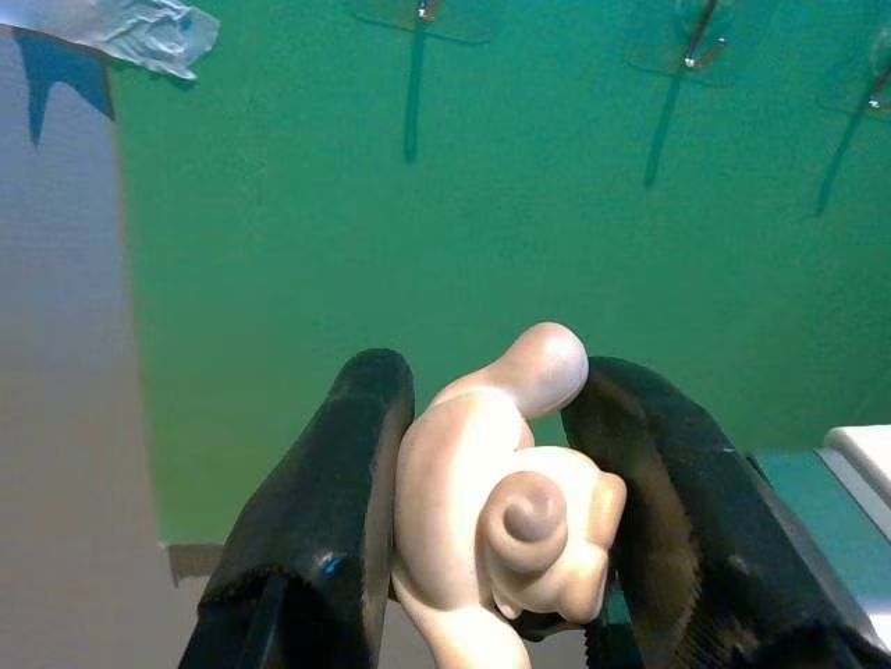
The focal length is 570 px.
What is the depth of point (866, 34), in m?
0.23
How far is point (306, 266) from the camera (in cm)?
24.1
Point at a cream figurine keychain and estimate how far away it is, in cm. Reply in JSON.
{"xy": [506, 528], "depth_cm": 7.1}
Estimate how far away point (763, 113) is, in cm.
24.4
